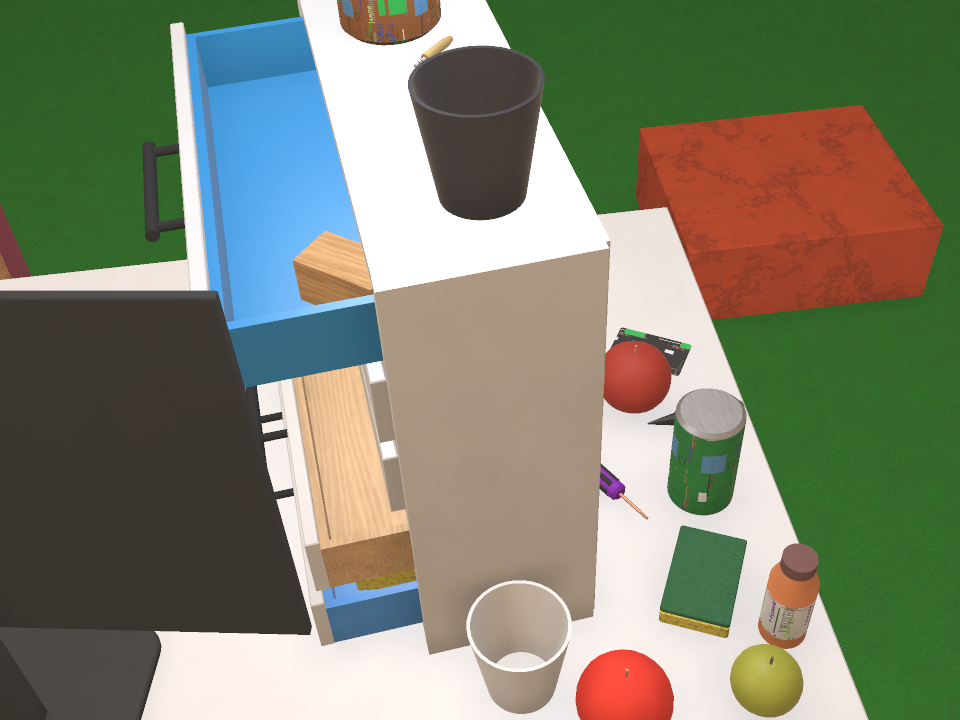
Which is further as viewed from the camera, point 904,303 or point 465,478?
point 904,303

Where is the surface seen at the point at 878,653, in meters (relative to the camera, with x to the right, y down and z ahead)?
(0.675, 0.497, 1.886)

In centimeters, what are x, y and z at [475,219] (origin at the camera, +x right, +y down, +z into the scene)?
(-0.3, -9.6, 75.9)

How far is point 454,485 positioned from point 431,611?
16.6 cm

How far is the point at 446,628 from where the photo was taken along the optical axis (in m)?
0.994

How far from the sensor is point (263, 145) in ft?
3.229

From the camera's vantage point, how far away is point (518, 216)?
76.0 cm

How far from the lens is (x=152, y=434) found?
71.1 centimetres

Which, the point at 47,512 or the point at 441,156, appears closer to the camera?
the point at 441,156

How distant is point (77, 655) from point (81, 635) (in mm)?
21

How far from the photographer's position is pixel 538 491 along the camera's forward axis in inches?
35.02

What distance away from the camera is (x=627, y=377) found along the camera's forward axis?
1.168m

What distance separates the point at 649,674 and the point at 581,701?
0.061m

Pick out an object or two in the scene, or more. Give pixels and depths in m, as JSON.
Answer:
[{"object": "cup", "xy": [482, 145], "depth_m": 0.705}, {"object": "bottle", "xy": [790, 597], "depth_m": 0.951}]

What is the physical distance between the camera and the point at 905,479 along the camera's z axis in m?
2.147

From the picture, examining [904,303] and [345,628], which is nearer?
[345,628]

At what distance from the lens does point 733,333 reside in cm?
245.8

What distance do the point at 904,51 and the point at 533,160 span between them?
9.352 feet
